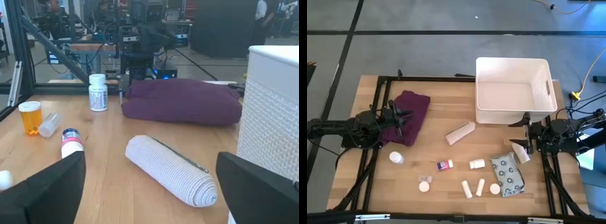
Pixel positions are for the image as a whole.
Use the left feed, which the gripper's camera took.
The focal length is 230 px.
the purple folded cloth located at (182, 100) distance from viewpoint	21.9 inches
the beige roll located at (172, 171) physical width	2.1 inches
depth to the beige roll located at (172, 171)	12.9 inches
